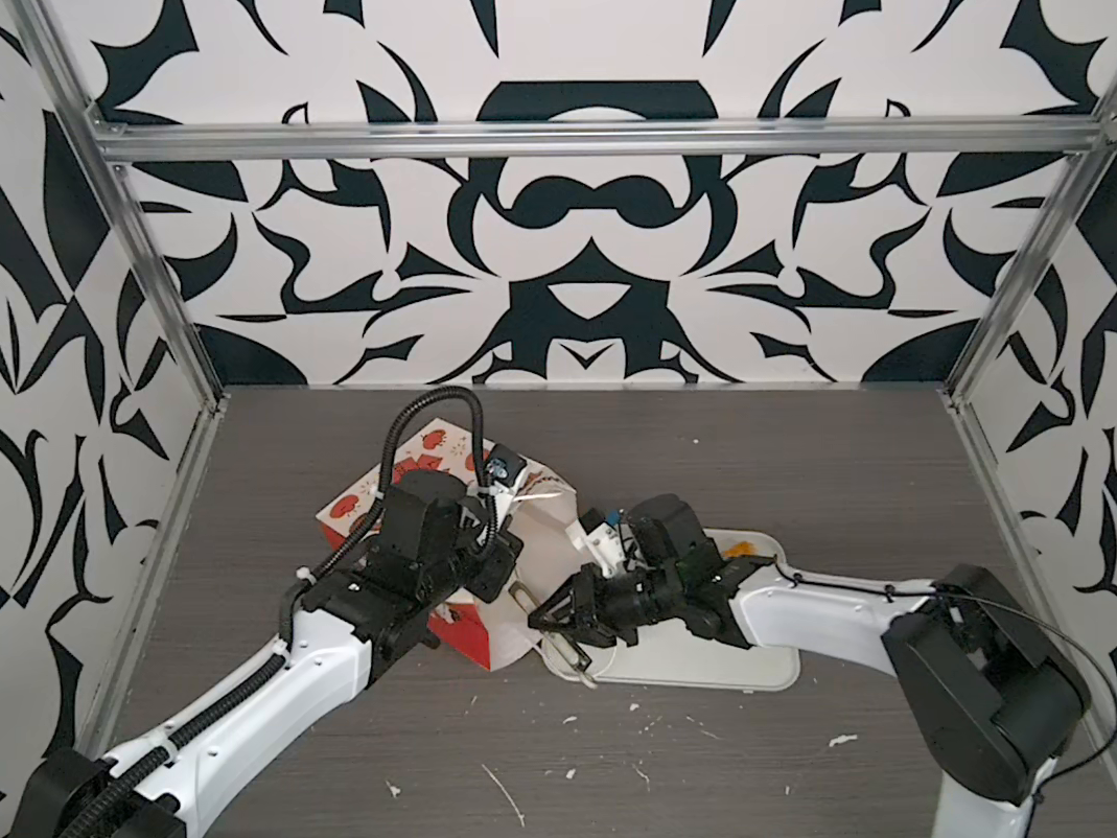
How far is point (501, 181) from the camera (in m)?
1.015
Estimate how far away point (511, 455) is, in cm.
73.1
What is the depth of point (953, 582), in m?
0.544
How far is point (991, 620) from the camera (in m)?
0.523
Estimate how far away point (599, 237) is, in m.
1.081
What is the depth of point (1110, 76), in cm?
91.7
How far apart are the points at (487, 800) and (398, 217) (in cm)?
73.5
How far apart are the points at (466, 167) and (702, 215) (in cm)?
31.7
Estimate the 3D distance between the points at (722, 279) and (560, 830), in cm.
74.7
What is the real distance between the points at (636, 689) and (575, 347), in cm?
54.3
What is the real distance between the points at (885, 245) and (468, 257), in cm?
57.8
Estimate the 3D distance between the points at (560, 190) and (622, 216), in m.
0.093
